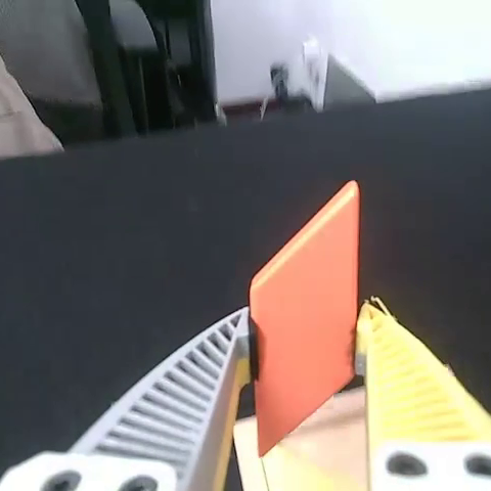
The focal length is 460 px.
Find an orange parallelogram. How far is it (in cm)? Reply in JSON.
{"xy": [304, 294], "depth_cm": 11.6}
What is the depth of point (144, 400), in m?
0.09
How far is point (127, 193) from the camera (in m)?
0.35
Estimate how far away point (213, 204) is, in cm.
35.2
